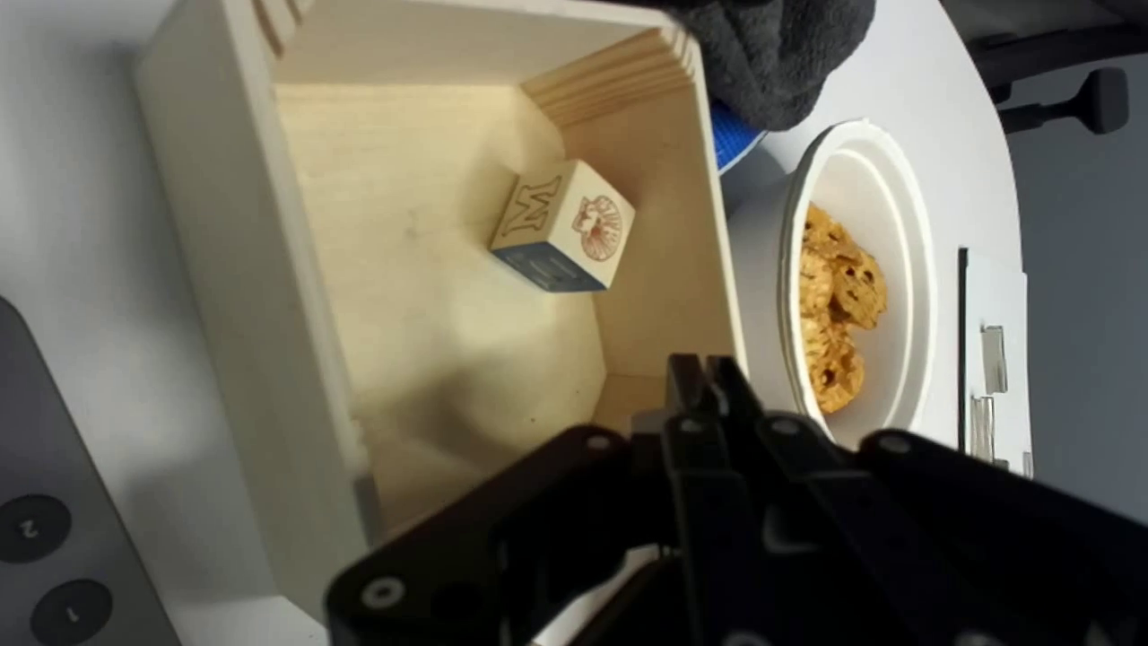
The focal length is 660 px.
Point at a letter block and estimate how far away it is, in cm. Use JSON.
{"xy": [560, 228], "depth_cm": 19.3}
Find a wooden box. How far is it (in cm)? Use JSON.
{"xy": [305, 296], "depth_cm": 11.3}
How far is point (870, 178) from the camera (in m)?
0.31
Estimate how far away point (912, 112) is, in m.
0.48
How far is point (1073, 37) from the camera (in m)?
1.02
